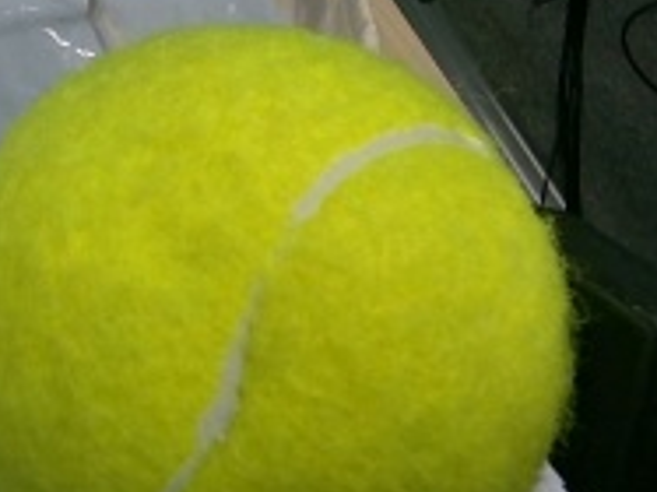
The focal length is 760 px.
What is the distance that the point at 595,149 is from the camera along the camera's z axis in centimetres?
147.1

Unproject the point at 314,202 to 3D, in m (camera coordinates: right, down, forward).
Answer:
(-0.001, -0.004, 0.062)

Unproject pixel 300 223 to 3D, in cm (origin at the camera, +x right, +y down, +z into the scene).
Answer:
(-0.2, -0.2, 6.1)

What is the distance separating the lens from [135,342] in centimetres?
5.9

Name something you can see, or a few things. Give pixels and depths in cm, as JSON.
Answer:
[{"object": "held tennis ball", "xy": [254, 325], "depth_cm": 6.0}]

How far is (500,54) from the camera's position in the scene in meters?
1.50

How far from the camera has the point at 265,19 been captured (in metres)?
0.47

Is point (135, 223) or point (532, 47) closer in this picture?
point (135, 223)

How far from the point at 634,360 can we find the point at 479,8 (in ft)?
5.08

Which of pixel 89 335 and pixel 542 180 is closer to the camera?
pixel 89 335

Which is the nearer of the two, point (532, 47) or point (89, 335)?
point (89, 335)

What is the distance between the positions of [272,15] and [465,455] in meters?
0.44

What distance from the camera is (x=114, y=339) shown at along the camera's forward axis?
0.194 ft

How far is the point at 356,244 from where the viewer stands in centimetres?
6.2

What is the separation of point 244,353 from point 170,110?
22 mm

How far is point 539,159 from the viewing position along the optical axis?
4.657ft

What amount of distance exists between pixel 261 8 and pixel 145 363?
0.44 meters

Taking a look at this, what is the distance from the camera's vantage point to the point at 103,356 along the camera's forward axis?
5.9 cm
